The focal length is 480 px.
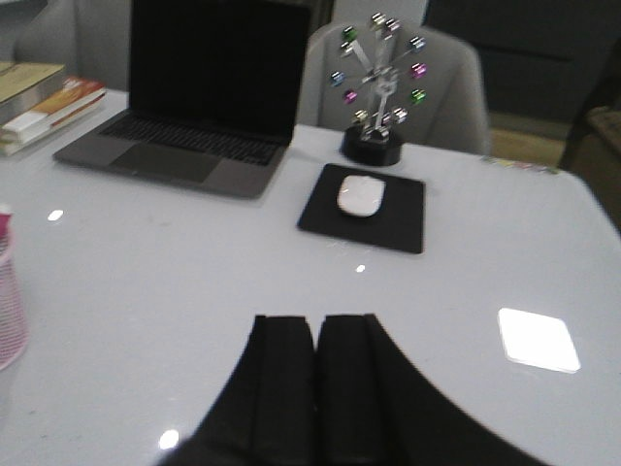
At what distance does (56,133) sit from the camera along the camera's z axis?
748mm

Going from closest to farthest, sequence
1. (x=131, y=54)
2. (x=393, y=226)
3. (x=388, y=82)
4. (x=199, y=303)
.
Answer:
1. (x=199, y=303)
2. (x=393, y=226)
3. (x=388, y=82)
4. (x=131, y=54)

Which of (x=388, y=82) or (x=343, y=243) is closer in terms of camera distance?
(x=343, y=243)

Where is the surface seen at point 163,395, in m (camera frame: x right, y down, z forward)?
(-0.116, 0.139, 0.386)

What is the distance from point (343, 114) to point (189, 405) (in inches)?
29.53

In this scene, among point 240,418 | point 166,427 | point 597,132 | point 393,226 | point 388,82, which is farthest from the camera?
point 597,132

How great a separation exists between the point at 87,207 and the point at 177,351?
0.267 metres

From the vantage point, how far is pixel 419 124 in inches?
40.04

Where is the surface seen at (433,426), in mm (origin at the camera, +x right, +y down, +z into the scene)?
(20, 33, 77)

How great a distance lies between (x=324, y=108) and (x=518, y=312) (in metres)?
0.634

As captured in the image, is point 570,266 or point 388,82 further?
point 388,82

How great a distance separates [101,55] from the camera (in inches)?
46.51

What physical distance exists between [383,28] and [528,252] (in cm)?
38.4

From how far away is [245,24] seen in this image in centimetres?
76.1

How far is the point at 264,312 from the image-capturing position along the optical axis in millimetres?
481

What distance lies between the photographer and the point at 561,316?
529mm

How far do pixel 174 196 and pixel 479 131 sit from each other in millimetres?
593

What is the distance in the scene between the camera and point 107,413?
0.368 metres

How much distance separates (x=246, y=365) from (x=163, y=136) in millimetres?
727

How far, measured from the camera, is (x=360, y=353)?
0.335ft

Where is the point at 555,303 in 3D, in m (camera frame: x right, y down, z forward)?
(0.282, 0.093, 0.547)

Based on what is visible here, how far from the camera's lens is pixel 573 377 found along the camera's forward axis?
0.456 meters

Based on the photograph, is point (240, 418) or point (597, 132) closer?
point (240, 418)
